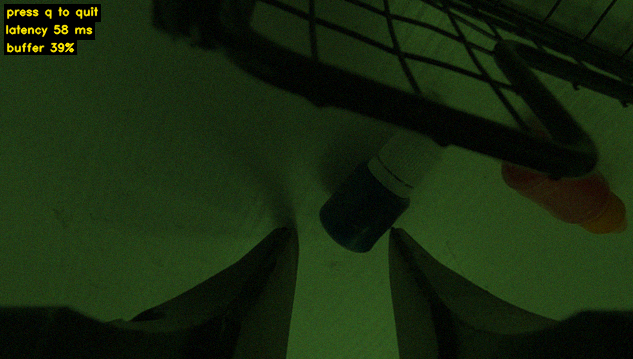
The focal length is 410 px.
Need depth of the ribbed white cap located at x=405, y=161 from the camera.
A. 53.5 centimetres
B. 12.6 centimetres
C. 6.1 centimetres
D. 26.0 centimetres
B.
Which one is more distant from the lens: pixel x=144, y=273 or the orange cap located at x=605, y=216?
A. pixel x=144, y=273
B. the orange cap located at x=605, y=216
A.
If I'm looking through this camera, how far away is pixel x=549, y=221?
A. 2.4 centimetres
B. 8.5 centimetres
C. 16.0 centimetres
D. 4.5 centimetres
C.
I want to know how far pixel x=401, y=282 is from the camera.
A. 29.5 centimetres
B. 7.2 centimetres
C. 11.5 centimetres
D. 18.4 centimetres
C.
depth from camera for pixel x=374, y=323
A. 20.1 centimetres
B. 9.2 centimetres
A.
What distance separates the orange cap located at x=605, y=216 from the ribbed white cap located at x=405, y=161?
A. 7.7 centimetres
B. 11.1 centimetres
A.
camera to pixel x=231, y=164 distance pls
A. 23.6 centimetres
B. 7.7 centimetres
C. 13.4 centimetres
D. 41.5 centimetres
C.
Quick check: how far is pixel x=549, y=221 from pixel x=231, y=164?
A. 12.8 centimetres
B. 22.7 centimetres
A.
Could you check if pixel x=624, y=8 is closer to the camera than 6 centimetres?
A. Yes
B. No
B.
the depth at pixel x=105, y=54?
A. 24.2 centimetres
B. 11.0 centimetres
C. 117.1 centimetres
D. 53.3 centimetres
B.
